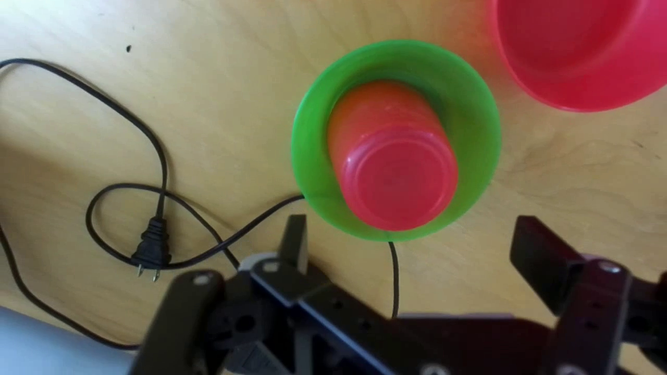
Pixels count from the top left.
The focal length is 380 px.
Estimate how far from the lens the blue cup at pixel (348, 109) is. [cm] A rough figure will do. Blue cup not found
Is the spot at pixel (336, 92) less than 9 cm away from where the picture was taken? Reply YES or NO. NO
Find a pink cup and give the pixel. (394, 162)
